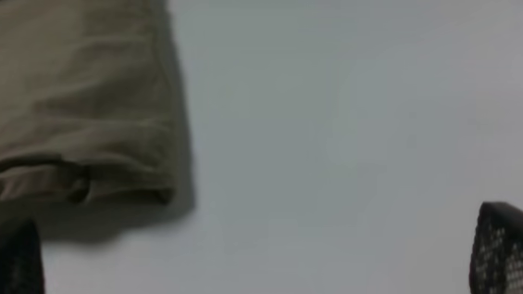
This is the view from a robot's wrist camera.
How far does the khaki cloth located at (56, 106) sit from the gripper fingertips in cm? Tell me briefly.
Around 30.6 cm, I'd say.
